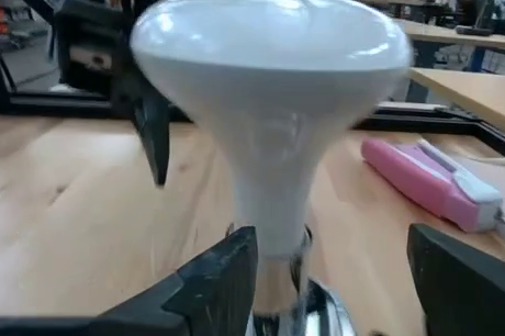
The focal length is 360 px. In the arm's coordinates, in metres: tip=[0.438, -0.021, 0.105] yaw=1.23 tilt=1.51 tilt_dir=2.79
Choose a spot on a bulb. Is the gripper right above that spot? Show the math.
Bulb: pixel (272, 100)
Where the gripper would land: (332, 247)
Offset right in the image ≈ -0.021 m
Offset up in the image ≈ -0.004 m
Image right, in the arm's axes = (cos(yaw), sin(yaw)) = (cos(1.23), sin(1.23)) = (0.334, 0.942)
Image up, in the arm's axes = (-sin(yaw), cos(yaw)) = (-0.942, 0.334)
Move = offset right × image right + offset up × image up = -0.021 × (0.334, 0.942) + (-0.004) × (-0.942, 0.334) = (-0.003, -0.021) m
Goal = tip + move = (0.438, -0.021) + (-0.003, -0.021) = (0.435, -0.042) m
Distance to move = √((-0.003)² + (-0.021)²) = 0.021 m
Lined up (within 0.02 m)? 0.021 ≥ 0.02, so no
